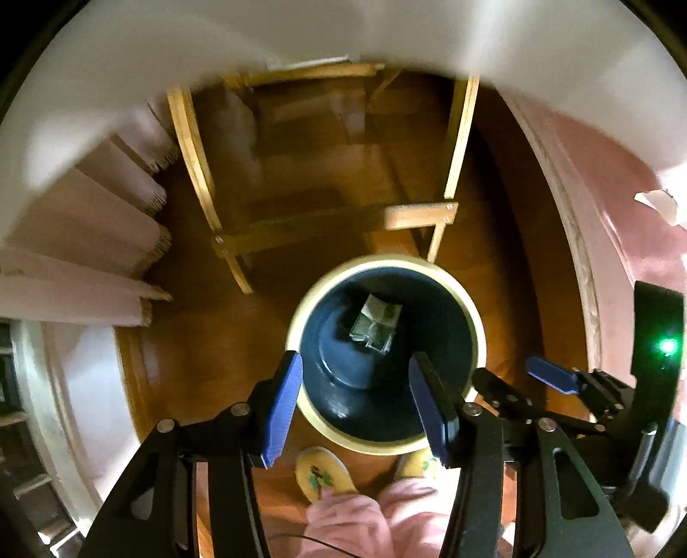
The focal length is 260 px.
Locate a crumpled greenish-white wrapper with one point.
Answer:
(376, 322)

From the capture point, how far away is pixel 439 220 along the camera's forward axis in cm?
42.4

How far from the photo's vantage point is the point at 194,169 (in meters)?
0.26

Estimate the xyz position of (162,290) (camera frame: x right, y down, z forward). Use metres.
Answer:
(-0.418, -0.007, 0.454)

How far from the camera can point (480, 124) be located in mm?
520

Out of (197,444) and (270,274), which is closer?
(197,444)

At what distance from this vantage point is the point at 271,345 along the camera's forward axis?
1.639 feet

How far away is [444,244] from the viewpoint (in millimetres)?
568

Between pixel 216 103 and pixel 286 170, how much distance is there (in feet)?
1.29

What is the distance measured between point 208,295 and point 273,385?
0.49 m

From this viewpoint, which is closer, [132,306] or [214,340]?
[132,306]

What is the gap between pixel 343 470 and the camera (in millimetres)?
444

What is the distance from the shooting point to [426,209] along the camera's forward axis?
397mm

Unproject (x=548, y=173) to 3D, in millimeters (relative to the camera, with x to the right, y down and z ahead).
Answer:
(344, -216, 343)

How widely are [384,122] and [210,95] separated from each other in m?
0.57

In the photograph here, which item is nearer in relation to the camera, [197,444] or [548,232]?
[197,444]

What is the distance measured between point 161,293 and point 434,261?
59.8 cm

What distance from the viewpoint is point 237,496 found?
0.145 ft
